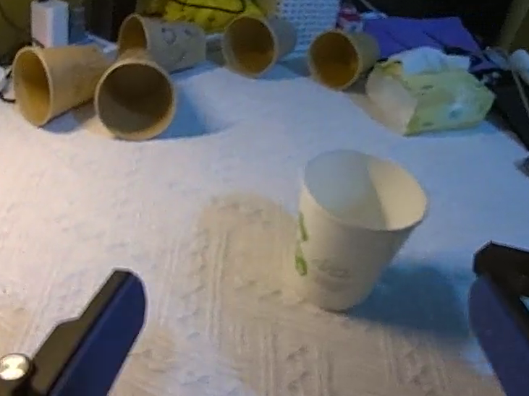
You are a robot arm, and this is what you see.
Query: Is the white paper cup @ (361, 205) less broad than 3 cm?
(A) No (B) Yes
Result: A
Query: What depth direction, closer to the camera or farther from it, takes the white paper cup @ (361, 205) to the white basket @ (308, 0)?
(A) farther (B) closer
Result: A
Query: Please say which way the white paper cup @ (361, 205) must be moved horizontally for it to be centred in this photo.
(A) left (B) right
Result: A
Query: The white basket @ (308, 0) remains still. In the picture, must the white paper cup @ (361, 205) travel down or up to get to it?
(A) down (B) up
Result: B
